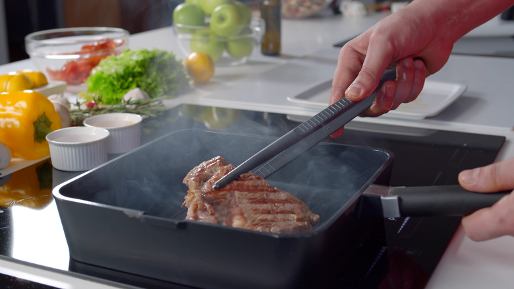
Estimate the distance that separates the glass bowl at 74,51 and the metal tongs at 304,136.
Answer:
Best guess: 72.1 cm.
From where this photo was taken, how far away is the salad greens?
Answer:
The salad greens sits about 131.9 cm away.
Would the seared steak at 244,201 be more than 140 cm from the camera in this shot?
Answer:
no
